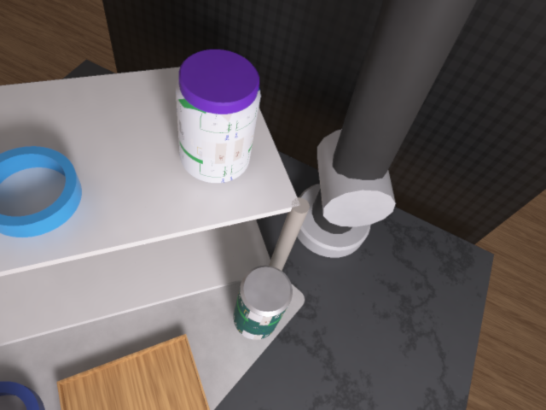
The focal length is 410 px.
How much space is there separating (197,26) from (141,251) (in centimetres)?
42.4

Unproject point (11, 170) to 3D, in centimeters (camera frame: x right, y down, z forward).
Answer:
(-27.9, -3.7, 44.2)

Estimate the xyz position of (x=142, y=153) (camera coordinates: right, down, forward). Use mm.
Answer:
(-153, -61, 487)

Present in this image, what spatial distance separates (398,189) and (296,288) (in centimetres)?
34.1

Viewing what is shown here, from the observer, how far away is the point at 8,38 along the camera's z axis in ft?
6.35

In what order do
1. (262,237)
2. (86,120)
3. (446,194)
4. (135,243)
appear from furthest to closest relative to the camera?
(446,194)
(262,237)
(86,120)
(135,243)

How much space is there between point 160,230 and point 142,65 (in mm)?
603

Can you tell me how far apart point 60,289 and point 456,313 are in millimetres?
605

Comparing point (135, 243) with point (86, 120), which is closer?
point (135, 243)

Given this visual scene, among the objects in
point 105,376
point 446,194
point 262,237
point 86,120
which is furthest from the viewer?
point 446,194

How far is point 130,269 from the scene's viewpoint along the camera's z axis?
2.012 feet

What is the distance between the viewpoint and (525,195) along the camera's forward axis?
724 mm

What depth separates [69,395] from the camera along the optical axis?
522mm

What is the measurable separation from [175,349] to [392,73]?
0.45 meters

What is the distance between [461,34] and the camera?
1.872ft

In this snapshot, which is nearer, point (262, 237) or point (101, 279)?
point (101, 279)

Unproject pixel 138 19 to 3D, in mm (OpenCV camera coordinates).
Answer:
(-264, -364, 813)

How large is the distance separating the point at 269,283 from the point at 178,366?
6.99 inches

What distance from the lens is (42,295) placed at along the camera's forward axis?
1.885 ft

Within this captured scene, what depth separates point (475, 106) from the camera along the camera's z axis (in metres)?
0.64

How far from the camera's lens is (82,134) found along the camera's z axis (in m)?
0.49

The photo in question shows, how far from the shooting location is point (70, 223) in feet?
1.40

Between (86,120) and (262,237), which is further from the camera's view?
(262,237)
